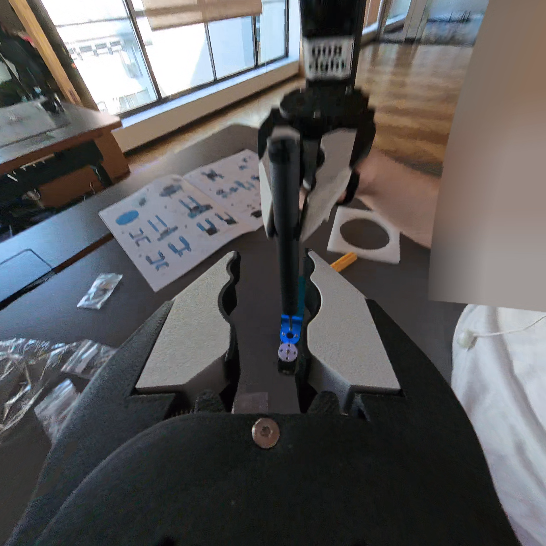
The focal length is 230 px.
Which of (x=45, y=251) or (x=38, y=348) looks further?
(x=45, y=251)

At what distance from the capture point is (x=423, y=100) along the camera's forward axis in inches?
154.15

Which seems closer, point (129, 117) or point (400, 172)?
point (400, 172)

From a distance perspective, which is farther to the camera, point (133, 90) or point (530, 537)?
point (133, 90)

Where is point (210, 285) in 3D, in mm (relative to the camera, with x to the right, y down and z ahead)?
(-28, 5, 102)

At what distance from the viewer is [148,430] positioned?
51 mm

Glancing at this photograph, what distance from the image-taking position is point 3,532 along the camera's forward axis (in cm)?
20.1

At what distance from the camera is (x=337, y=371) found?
66mm

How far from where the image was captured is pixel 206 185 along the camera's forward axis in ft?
1.786

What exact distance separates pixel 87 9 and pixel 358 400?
4161mm

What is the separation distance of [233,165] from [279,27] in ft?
20.461

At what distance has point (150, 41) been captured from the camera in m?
2.980

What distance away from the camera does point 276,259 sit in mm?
394

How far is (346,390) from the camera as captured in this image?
63 mm

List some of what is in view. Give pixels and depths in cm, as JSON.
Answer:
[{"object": "open instruction booklet", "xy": [189, 218], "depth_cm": 45.4}, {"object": "silver round disc", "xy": [288, 351], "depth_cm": 24.2}, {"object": "bracket", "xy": [291, 325], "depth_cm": 26.0}, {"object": "yellow screwdriver", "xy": [344, 261], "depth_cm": 36.7}]

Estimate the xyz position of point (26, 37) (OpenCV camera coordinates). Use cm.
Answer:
(-221.0, -211.3, 205.2)

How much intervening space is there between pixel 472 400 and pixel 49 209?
302.8cm

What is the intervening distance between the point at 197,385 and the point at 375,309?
6.8 centimetres
